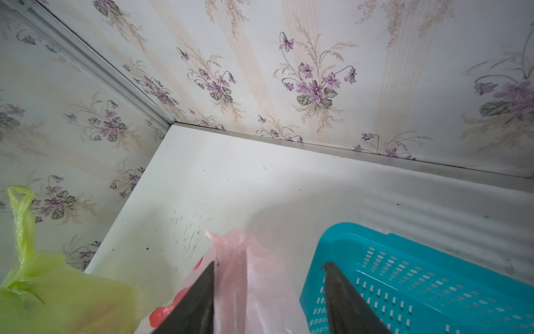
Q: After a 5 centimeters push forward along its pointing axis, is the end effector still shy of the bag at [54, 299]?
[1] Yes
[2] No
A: 1
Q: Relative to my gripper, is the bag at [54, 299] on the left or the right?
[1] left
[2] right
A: 1
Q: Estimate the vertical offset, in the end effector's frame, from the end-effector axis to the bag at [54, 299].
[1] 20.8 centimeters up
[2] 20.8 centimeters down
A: 2
